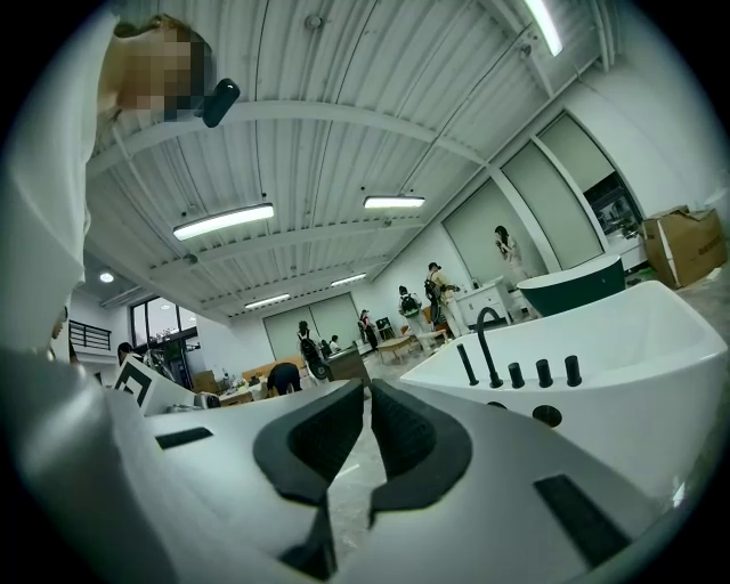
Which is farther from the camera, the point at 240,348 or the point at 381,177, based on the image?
the point at 240,348

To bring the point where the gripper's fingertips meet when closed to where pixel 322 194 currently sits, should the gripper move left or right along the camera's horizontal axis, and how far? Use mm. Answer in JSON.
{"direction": "left", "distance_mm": 641}

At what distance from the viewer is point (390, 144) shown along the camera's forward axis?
177.6cm

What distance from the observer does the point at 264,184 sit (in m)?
1.646

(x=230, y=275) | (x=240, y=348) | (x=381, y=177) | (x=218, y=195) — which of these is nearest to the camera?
(x=218, y=195)

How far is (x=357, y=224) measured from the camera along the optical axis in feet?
10.446

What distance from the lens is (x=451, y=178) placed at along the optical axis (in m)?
2.809

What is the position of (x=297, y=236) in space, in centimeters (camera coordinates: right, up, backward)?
(-117.3, 93.1, -266.9)

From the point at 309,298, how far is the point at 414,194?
394.4 cm

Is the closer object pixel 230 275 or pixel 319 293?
pixel 230 275

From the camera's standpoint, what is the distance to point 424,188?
2910 mm

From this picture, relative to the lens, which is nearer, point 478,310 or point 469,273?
point 478,310

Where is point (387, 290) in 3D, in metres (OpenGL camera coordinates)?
(0.694, 0.084, -6.093)

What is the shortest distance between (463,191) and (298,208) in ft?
10.854

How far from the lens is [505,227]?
2.617m

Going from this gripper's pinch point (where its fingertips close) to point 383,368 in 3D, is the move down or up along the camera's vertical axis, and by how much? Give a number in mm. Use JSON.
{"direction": "down", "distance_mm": 1578}

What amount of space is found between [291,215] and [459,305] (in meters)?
3.572

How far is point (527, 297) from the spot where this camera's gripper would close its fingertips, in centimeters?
242.6

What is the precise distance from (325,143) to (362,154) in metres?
0.519

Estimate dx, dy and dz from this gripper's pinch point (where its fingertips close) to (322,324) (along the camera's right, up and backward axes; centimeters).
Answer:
(-133.0, -88.4, -481.1)

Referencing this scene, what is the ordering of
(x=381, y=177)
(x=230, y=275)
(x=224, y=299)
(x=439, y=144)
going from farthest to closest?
(x=224, y=299) > (x=230, y=275) > (x=381, y=177) > (x=439, y=144)

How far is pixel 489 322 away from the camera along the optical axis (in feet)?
10.134

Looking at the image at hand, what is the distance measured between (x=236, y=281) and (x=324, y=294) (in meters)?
2.512

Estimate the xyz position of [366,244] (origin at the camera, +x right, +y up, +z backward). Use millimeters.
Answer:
(-27, 1236, -4333)

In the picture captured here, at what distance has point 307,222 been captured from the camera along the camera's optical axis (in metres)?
2.669

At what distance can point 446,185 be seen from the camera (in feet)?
9.820

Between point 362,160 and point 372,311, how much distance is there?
396.9 cm
